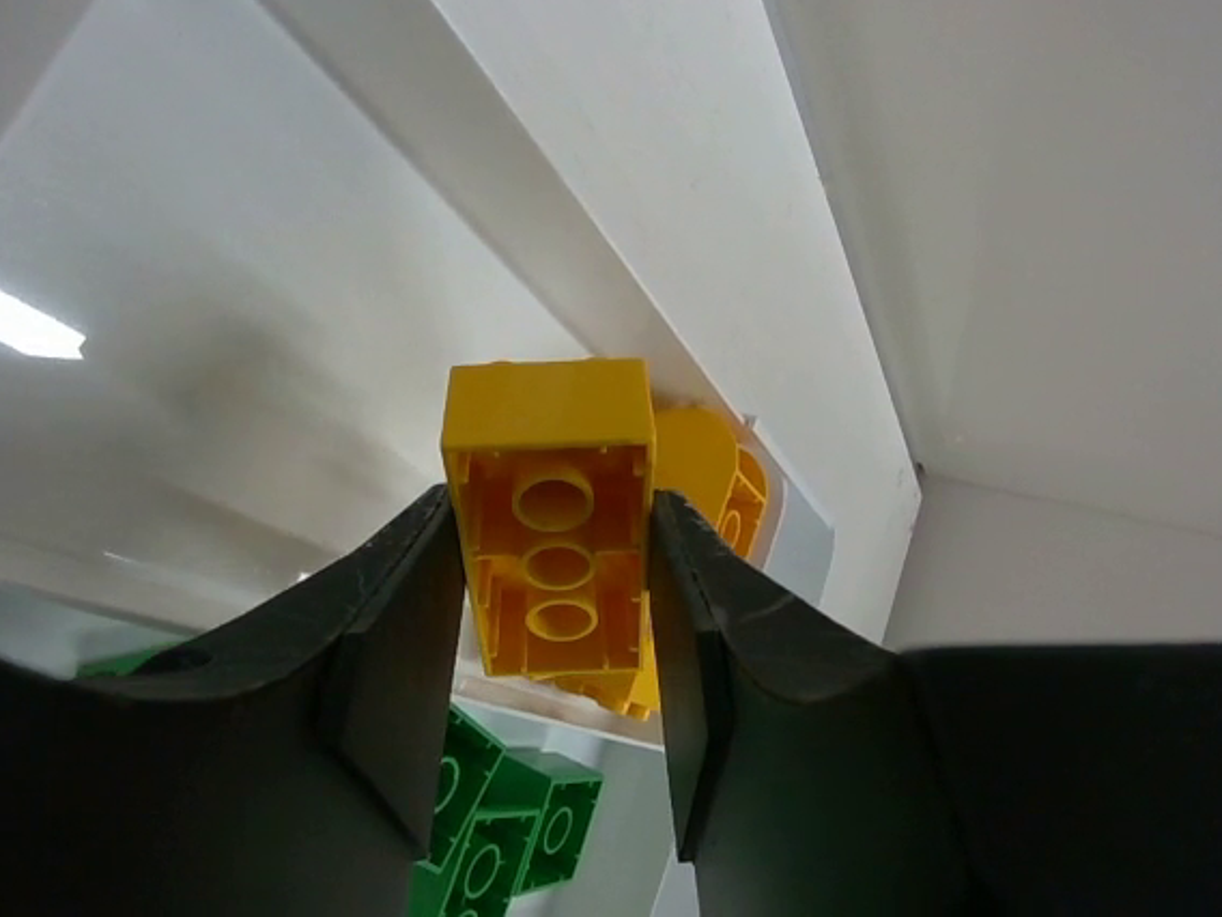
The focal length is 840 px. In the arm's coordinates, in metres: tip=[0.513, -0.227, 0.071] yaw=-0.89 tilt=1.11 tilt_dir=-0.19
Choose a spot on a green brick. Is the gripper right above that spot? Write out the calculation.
Green brick: at (547, 782)
Where the gripper would land: (351, 449)
Gap right in the image ≈ 0.036 m
Gap up in the image ≈ -0.101 m
Image right, in the arm's axes = (cos(yaw), sin(yaw)) = (cos(-0.89), sin(-0.89)) = (0.629, -0.777)
Image up, in the arm's axes = (-sin(yaw), cos(yaw)) = (0.777, 0.629)
Move = gap right × image right + gap up × image up = 0.036 × (0.629, -0.777) + (-0.101) × (0.777, 0.629) = (-0.056, -0.092) m
Goal = tip + move = (0.513, -0.227) + (-0.056, -0.092) = (0.457, -0.319) m
Length of the move = √((-0.056)² + (-0.092)²) = 0.108 m
Lined up (within 0.02 m)? 0.108 ≥ 0.02, so no
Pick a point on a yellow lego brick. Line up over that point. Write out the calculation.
Yellow lego brick: at (547, 444)
Where the gripper would land: (351, 449)
Gap right in the image ≈ -0.021 m (measured parallel to the ground, though from here the point appears right of the landing spot)
Gap up in the image ≈ 0.018 m
Image right, in the arm's axes = (cos(yaw), sin(yaw)) = (cos(-0.89), sin(-0.89)) = (0.629, -0.777)
Image up, in the arm's axes = (-sin(yaw), cos(yaw)) = (0.777, 0.629)
Move = gap right × image right + gap up × image up = -0.021 × (0.629, -0.777) + 0.018 × (0.777, 0.629) = (0.001, 0.028) m
Goal = tip + move = (0.513, -0.227) + (0.001, 0.028) = (0.514, -0.199) m
Length of the move = √(0.001² + 0.028²) = 0.028 m
Already lined up (within 0.02 m)? 0.028 ≥ 0.02, so no
